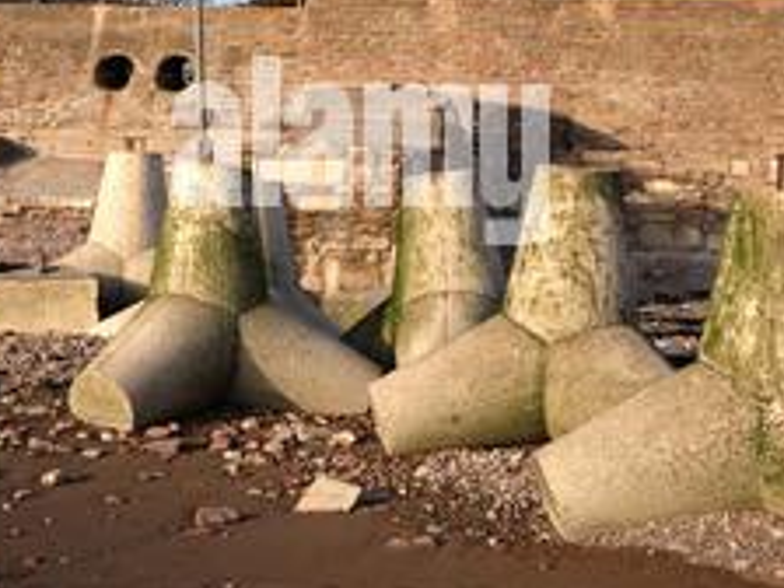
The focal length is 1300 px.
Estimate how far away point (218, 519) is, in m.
4.848
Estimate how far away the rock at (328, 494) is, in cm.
503.9
